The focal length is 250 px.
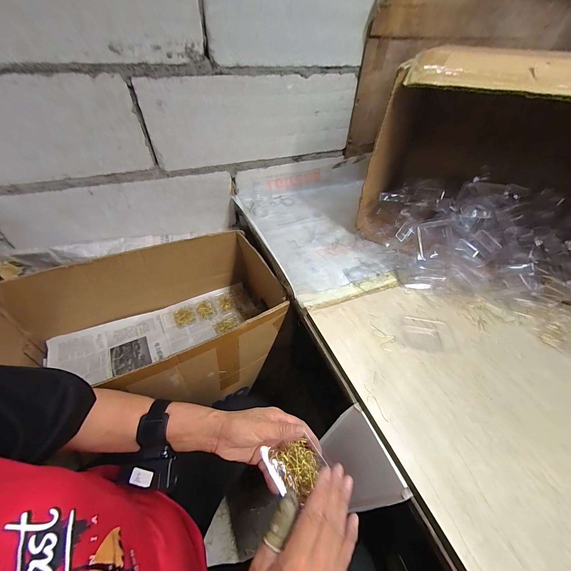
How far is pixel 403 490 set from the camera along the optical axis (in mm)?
314

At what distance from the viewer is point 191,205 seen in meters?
0.783

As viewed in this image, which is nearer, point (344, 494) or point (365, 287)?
point (344, 494)

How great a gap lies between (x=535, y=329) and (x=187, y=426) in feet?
2.123

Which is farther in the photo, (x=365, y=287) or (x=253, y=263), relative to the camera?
(x=253, y=263)

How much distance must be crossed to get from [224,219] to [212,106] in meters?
0.313

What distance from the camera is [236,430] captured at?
317 mm

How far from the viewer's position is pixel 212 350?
48.0cm

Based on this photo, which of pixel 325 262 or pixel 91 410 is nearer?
pixel 91 410

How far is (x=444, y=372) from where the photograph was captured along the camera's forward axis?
41.8cm

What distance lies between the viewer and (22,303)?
0.570 m

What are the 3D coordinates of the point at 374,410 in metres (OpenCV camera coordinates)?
(0.131, 0.185, 0.372)

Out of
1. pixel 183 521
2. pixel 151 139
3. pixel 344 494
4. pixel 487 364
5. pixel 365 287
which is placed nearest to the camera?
pixel 344 494

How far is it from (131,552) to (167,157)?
0.760 m

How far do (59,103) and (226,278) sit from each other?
556 millimetres

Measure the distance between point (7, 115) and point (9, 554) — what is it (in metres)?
0.746

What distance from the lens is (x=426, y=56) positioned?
1.702 feet

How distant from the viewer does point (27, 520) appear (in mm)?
183

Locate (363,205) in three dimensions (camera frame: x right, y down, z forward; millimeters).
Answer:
(202, -207, 649)

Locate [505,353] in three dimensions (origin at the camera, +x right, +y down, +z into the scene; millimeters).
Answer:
(398, 123, 453)

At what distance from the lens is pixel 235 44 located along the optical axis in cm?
63.1

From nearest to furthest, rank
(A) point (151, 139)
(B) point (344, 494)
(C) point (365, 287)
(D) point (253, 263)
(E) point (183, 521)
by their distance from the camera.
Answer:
(B) point (344, 494), (E) point (183, 521), (C) point (365, 287), (A) point (151, 139), (D) point (253, 263)

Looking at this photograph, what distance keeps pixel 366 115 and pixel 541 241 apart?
1.919 ft
